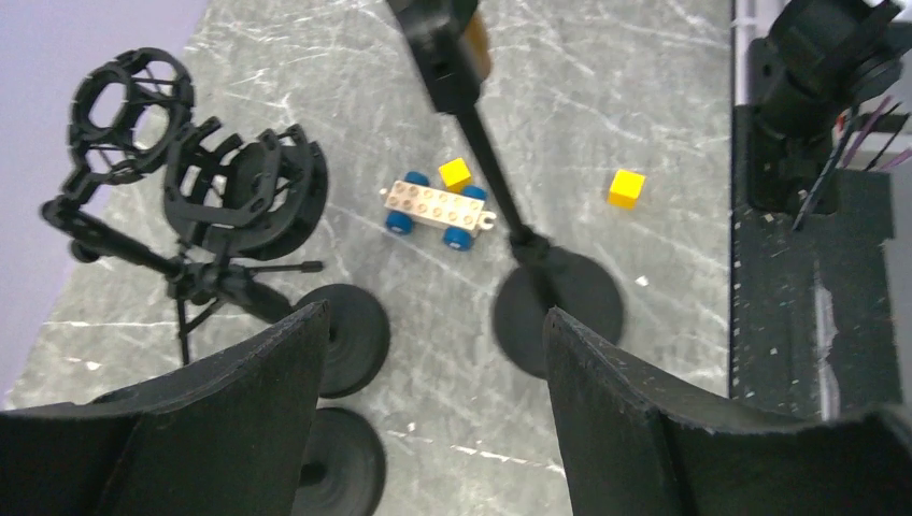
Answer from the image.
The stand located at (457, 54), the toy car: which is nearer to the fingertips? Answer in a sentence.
The stand is nearest.
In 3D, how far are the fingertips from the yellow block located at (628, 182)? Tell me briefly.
roughly 0.340 m
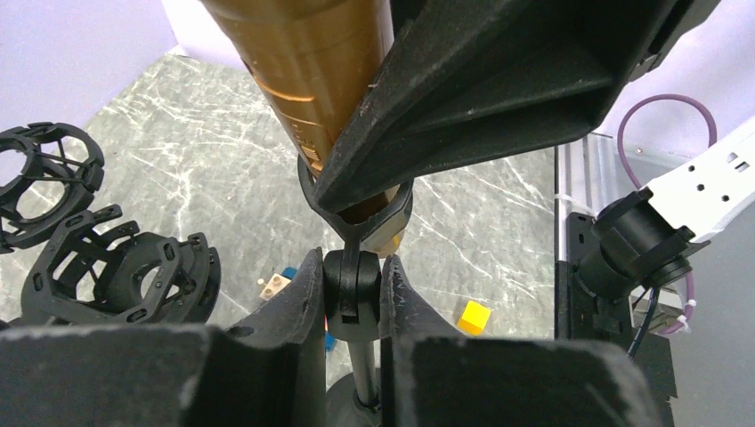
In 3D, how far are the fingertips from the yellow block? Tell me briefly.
roughly 0.303 m
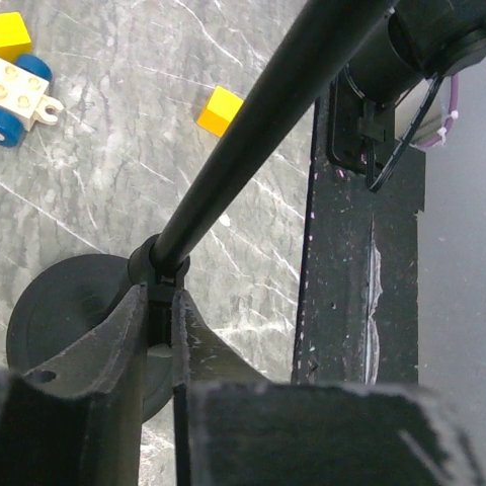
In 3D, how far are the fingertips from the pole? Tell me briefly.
roughly 0.102 m
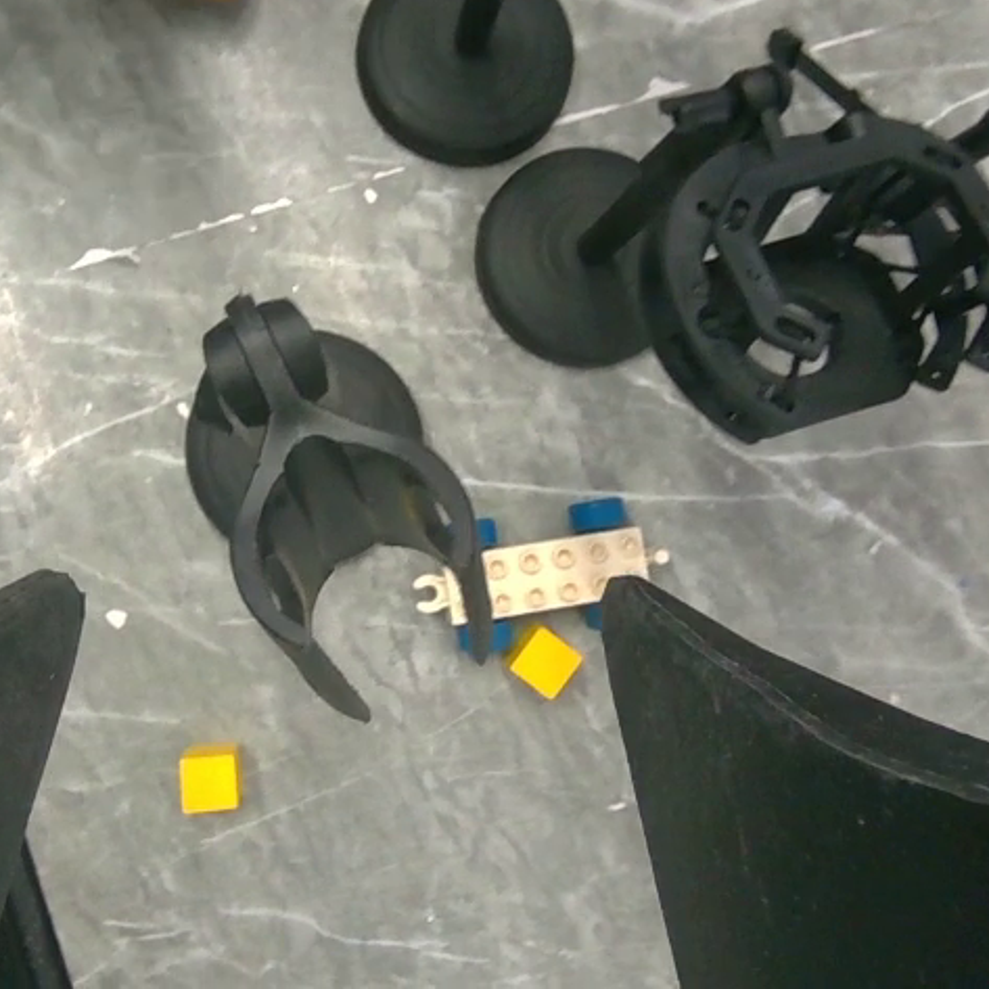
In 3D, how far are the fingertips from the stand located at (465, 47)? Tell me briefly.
roughly 0.374 m
